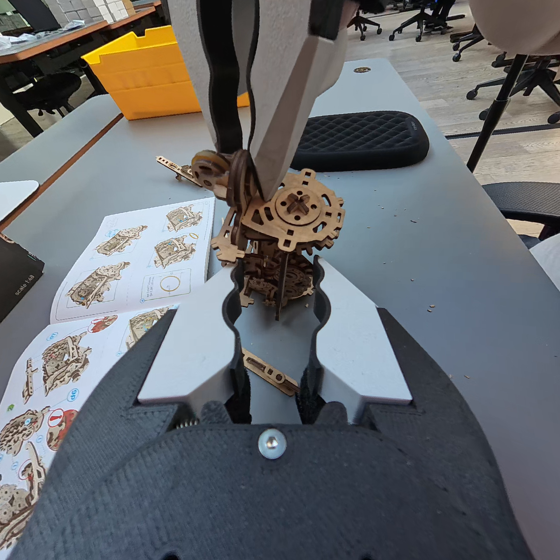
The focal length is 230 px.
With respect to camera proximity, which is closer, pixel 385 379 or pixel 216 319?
pixel 385 379

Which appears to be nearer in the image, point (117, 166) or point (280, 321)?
point (280, 321)

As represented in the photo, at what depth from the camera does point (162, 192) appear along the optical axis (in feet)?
1.036

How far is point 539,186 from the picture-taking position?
396 millimetres

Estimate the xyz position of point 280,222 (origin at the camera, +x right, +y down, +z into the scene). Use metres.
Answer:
(0.000, -0.029, 0.120)

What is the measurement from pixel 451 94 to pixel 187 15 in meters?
2.890

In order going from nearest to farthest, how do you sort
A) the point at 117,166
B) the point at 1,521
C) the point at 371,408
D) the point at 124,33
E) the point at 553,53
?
the point at 371,408
the point at 1,521
the point at 553,53
the point at 117,166
the point at 124,33

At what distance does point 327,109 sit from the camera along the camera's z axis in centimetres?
40.8

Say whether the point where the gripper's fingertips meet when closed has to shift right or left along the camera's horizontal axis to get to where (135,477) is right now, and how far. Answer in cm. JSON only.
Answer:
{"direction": "left", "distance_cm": 2.7}

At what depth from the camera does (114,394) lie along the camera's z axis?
0.064 meters

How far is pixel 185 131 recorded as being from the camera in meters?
0.426

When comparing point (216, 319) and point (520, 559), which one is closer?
point (520, 559)

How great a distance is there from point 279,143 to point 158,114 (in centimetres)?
53.5

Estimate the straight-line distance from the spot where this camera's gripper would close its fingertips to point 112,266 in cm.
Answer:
18.5

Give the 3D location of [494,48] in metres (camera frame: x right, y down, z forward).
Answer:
(2.342, -2.533, 2.568)

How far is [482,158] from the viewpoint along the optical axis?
57.19 inches

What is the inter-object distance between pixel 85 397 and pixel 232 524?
17.3 cm

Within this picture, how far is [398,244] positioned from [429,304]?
6.4 cm

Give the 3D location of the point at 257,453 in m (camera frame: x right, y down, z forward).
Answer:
(-0.005, 0.036, 0.049)

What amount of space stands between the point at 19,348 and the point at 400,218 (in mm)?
364

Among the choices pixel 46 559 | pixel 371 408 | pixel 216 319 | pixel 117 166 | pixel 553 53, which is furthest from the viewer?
pixel 117 166

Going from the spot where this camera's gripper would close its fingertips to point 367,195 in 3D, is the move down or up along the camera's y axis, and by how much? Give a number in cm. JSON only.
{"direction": "up", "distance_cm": 8.1}

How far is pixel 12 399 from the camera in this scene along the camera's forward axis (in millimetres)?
163

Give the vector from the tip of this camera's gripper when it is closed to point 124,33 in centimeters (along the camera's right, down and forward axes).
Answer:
(-155.8, -246.0, 221.0)

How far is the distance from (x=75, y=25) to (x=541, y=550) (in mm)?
3418

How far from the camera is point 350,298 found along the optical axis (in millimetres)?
98

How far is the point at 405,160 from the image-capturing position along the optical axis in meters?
0.281
